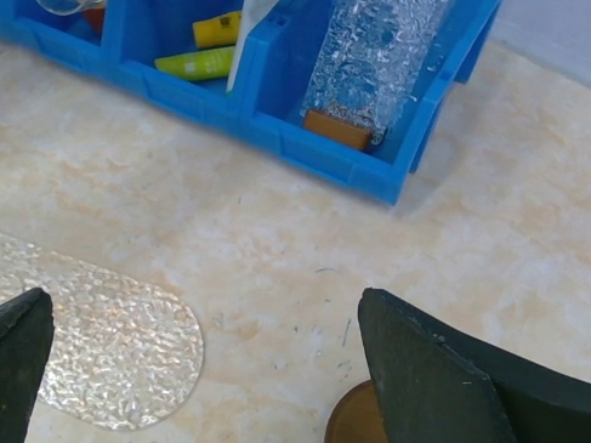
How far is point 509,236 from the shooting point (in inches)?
18.56

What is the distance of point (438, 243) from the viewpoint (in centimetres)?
46.5

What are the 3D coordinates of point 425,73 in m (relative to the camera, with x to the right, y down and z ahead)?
(0.104, -0.121, 0.449)

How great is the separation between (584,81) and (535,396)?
600 millimetres

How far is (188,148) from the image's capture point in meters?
0.512

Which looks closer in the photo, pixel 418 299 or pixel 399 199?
pixel 418 299

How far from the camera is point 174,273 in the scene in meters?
0.437

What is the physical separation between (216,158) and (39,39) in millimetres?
239

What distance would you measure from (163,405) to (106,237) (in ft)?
0.531

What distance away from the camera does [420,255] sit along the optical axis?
0.457m

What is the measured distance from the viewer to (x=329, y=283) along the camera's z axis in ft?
1.440

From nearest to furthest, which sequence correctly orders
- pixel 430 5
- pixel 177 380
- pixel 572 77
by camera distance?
pixel 177 380, pixel 430 5, pixel 572 77

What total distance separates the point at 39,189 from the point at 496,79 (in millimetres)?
478

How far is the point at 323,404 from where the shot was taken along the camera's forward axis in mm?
385

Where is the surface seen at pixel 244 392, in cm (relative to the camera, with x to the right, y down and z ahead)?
(-3.9, 12.7, 38.6)

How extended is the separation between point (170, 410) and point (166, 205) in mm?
186

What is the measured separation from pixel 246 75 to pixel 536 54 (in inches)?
13.54

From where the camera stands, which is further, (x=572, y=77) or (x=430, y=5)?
(x=572, y=77)

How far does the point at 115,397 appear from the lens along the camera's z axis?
1.240ft

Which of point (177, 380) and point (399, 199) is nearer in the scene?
point (177, 380)

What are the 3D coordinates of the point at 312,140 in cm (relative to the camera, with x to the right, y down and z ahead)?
(1.3, -6.9, 45.0)

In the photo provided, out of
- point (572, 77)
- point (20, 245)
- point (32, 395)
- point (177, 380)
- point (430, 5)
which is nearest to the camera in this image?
point (32, 395)

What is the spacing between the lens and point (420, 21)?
1.381 feet
